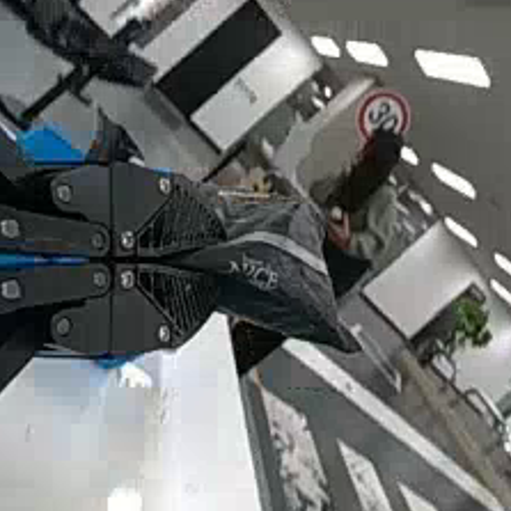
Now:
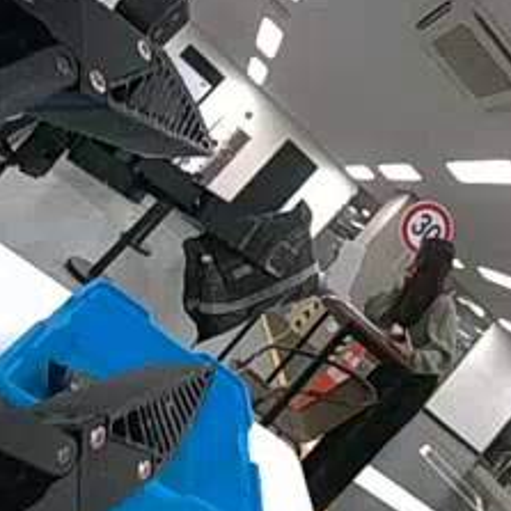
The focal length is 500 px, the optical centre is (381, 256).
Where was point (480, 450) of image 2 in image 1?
[408, 335]
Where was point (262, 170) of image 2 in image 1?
[220, 27]
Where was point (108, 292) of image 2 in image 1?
[52, 140]
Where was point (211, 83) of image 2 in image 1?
out of view
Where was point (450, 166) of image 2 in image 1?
[418, 55]
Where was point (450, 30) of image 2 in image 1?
out of view
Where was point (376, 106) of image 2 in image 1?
out of view
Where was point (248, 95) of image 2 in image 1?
out of view
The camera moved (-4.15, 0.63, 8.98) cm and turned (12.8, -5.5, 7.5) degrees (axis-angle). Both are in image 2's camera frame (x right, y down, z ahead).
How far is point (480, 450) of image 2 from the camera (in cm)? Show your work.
Same point in image 1: (408, 335)
Lens distortion: small
With the camera's turn undone = (408, 335) rotated by (-12.8, 5.5, -7.5) degrees = (478, 449)
Parallax in x = 478 - 480 = -2 px, too small to triangulate
Depth by eye ≈ 770.4 cm
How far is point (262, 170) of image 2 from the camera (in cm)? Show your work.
Same point in image 1: (220, 27)
Lens distortion: small
With the camera's turn undone = (220, 27) rotated by (-12.8, 5.5, -7.5) degrees = (262, 173)
Parallax in y = 173 - 170 = 3 px, too small to triangulate
Depth by eye ≈ 743.8 cm
